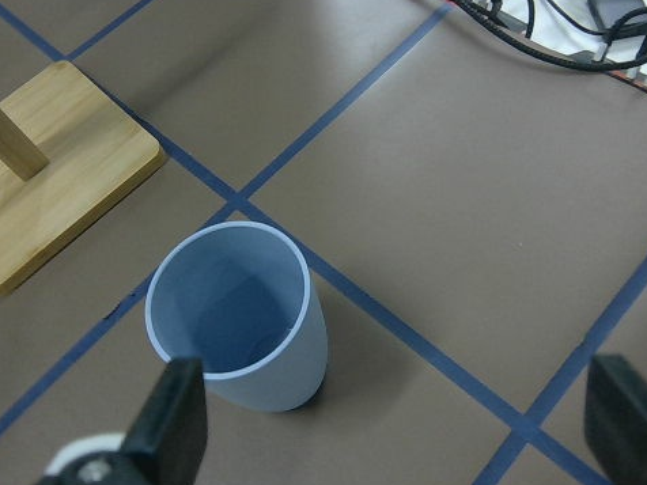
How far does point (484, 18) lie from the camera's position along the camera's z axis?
47.1 cm

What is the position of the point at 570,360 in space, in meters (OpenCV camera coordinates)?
(0.136, 0.065, 0.347)

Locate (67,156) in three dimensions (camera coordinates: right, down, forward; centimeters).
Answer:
(-19.3, -6.5, 48.4)

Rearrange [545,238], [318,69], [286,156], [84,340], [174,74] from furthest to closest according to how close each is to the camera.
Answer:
[174,74] > [318,69] > [286,156] > [84,340] > [545,238]

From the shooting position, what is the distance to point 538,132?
1.384ft

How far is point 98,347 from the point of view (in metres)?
0.41

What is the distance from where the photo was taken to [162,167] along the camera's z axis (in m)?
0.48

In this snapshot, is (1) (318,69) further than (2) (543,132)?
Yes

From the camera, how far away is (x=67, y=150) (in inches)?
19.18

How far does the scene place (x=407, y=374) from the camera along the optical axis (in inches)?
14.31

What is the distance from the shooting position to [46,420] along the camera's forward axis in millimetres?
397

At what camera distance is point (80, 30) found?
0.58 metres

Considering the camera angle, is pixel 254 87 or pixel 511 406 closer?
pixel 511 406

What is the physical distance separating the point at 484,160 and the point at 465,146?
0.72 inches

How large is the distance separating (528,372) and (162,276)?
0.662 feet

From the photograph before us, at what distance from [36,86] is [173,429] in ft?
1.60

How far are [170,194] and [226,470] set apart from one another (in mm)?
198

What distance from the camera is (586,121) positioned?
418 millimetres

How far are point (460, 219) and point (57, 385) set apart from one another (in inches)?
10.77

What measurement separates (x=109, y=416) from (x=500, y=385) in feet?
0.76

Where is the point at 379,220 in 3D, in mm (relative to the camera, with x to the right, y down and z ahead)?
(37, -14, 415)

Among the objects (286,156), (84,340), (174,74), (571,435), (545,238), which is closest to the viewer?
(571,435)
